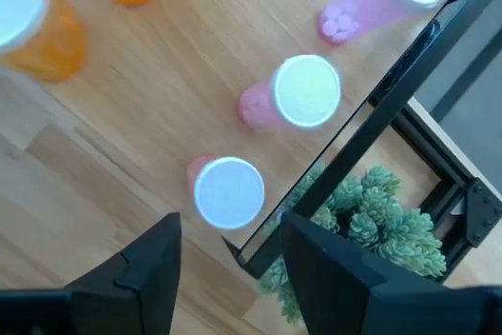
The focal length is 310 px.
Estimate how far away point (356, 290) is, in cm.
6.2
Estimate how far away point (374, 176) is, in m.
0.236
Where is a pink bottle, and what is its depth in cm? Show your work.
Location: (292, 100)
Opposite edges: (287, 59), (290, 127)
Size in the image = sqrt((290 - 287)^2 + (127 - 59)^2) = 68 px
True size: about 2.5 cm
Depth = focal length * true size / size in the image = 310 * 2.5 / 68 = 11.4 cm
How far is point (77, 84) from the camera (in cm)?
15.8
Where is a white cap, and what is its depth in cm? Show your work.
Location: (229, 185)
Opposite edges: (229, 157), (229, 228)
Size in the image = 228 - 157 = 71 px
True size: about 2.6 cm
Depth = focal length * true size / size in the image = 310 * 2.6 / 71 = 11.4 cm
